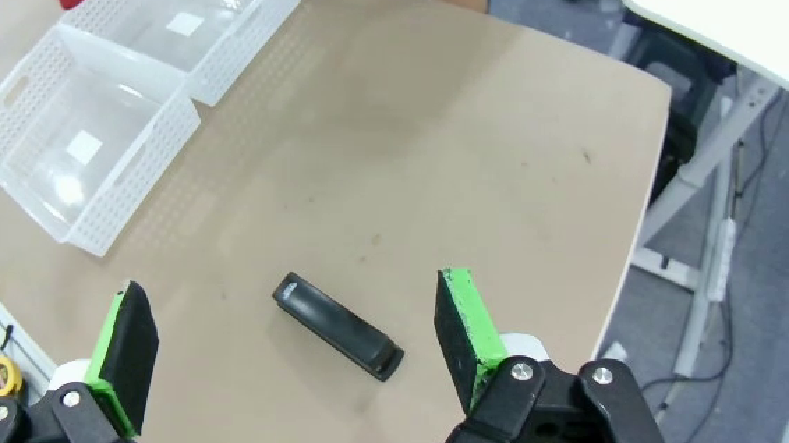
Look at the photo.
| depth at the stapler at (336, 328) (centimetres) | 38.9 |
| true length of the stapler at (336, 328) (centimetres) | 11.9 |
